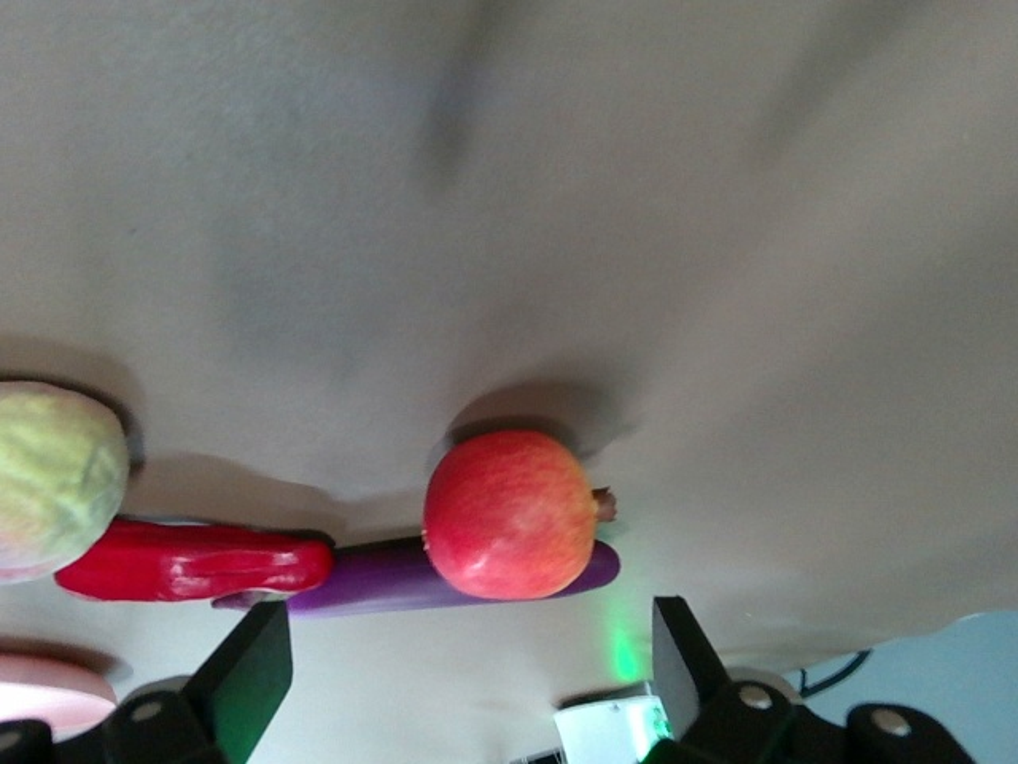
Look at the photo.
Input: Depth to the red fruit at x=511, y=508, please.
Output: 0.249 meters
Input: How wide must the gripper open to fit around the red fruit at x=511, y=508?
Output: 0.073 meters
